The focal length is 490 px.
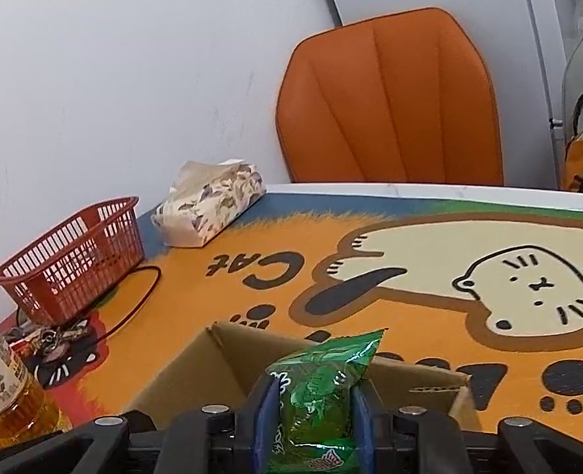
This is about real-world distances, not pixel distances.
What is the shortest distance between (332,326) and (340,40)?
2.765 ft

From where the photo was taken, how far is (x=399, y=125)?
1045mm

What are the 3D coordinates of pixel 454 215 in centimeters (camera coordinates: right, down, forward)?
(16.6, -2.4, 48.4)

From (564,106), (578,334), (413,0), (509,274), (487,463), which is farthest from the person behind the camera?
(413,0)

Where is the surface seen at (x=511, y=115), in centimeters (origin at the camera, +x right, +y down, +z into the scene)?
(49.1, -27.9, 100.2)

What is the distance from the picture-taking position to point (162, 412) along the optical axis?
0.801 ft

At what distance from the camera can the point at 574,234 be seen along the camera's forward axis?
386 mm

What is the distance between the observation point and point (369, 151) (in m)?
1.075

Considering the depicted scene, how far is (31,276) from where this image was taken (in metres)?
0.503

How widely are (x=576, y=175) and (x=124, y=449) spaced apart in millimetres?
736

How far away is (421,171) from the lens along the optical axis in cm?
105.5

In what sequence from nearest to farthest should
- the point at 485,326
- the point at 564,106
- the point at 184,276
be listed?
the point at 485,326 < the point at 184,276 < the point at 564,106

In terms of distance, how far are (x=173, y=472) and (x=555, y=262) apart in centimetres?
37.8

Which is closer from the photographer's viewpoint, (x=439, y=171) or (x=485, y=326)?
(x=485, y=326)

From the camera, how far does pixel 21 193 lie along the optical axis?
701mm

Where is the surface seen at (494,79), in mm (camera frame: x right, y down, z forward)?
(445, -355, 983)

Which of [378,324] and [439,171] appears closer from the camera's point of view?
[378,324]

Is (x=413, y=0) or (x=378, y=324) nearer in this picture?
(x=378, y=324)

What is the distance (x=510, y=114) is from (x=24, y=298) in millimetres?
1005

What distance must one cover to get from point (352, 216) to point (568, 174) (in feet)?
1.243

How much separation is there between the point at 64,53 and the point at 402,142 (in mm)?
715

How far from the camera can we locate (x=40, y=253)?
65.8cm

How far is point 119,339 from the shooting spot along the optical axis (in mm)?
500
